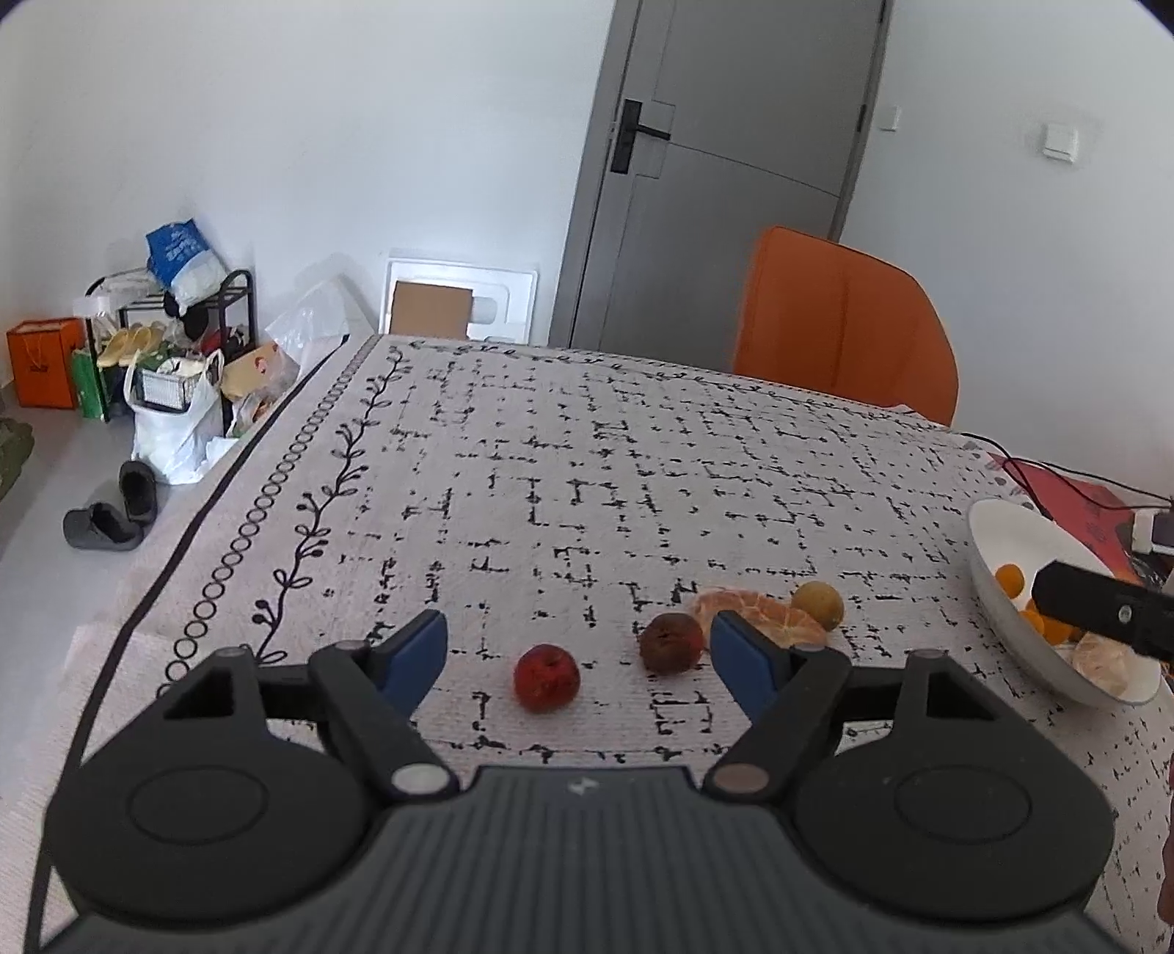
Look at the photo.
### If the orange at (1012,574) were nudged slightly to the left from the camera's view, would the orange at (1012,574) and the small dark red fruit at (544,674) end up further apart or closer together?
closer together

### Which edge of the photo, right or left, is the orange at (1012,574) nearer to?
right

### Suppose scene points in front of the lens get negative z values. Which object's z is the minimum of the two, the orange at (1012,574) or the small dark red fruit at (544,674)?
the orange

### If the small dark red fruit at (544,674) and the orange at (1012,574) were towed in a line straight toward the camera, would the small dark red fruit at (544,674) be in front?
yes

